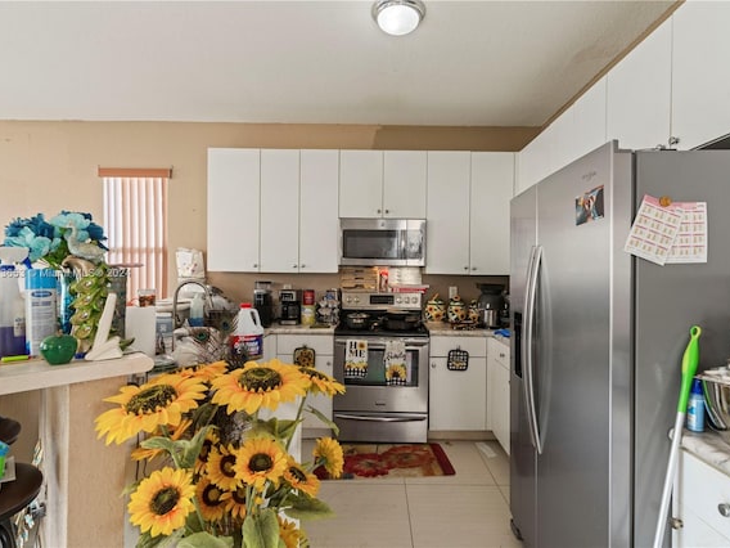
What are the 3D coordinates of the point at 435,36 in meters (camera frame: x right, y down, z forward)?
(0.39, -1.31, 2.10)

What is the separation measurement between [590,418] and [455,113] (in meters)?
2.67

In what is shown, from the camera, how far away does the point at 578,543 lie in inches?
49.3

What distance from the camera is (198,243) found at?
11.8ft

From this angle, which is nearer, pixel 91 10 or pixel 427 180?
pixel 91 10

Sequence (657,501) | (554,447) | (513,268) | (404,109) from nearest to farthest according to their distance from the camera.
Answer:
(657,501) < (554,447) < (513,268) < (404,109)

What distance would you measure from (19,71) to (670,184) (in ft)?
12.3

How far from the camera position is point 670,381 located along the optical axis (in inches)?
41.7

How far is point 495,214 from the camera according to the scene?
3156 millimetres

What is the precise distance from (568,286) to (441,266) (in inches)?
74.5

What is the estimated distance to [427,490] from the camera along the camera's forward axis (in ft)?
7.65

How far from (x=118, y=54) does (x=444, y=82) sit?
2067 mm

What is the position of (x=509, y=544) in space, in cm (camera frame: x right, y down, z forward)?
(72, 135, 188)

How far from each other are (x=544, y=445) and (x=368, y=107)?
2.66 meters

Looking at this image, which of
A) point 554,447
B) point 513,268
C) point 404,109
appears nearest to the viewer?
point 554,447

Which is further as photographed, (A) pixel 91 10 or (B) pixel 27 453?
(A) pixel 91 10

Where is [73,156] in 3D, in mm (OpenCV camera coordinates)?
(-2653, -1077, 3588)

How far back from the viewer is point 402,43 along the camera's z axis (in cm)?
217

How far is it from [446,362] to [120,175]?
10.9 feet

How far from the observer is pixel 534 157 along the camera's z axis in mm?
2785

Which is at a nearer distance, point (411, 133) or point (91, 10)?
point (91, 10)

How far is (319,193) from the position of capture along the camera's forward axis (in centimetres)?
321

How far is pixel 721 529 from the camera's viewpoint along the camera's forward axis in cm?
87
